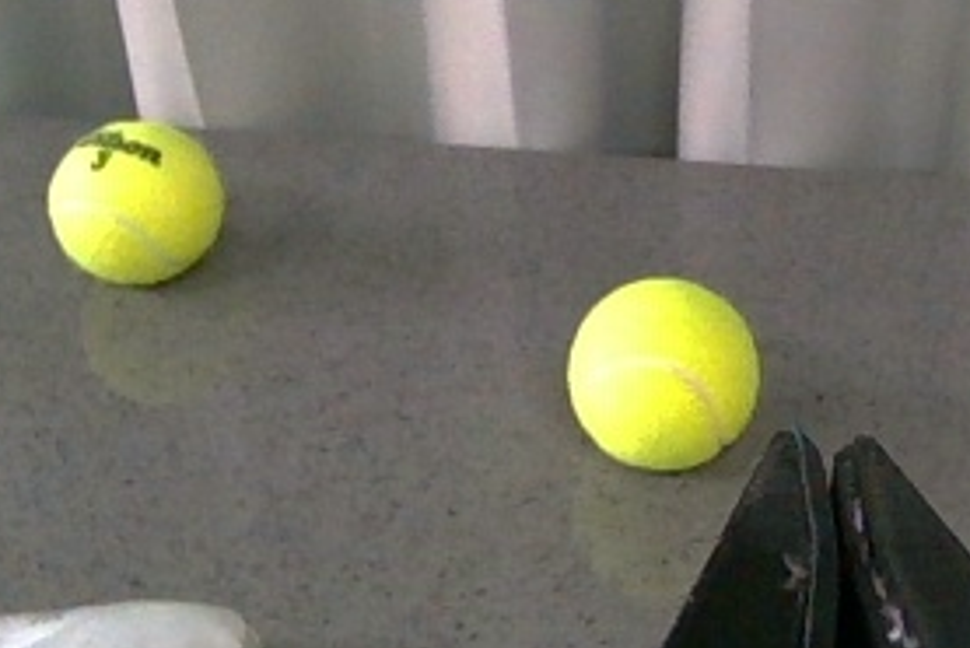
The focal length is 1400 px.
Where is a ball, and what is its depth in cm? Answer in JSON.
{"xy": [138, 197], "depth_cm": 56.1}
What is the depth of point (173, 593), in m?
0.451
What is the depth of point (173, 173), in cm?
57.1
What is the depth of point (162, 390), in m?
0.537
